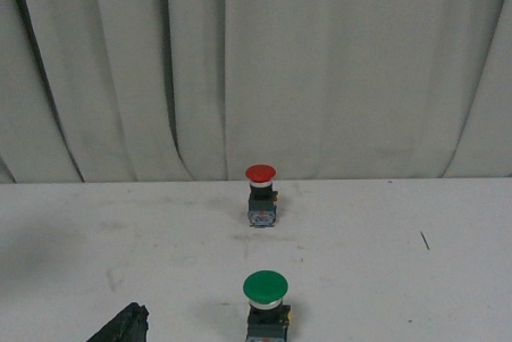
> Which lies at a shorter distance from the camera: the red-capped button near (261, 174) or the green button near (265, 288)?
The green button
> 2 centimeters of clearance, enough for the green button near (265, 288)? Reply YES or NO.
NO
